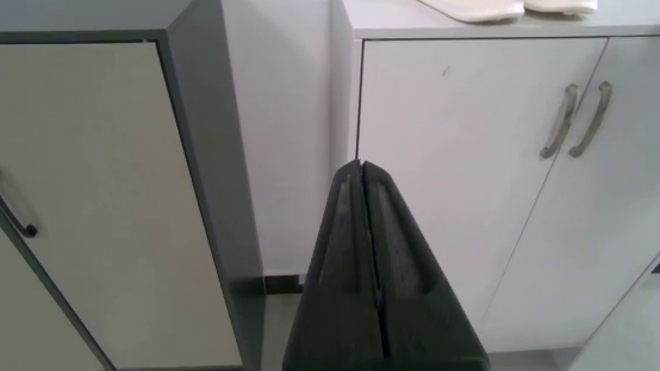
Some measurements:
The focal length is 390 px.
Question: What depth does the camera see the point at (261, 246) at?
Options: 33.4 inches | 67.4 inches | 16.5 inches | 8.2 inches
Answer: 33.4 inches

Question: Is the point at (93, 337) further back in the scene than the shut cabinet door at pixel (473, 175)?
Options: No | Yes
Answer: Yes

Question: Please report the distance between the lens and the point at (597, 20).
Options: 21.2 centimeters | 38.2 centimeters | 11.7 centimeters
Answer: 38.2 centimeters

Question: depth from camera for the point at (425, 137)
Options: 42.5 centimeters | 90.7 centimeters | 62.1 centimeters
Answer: 42.5 centimeters

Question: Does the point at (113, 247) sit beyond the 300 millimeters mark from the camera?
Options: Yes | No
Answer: Yes

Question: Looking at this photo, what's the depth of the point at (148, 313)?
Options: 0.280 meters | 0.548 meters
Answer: 0.548 meters

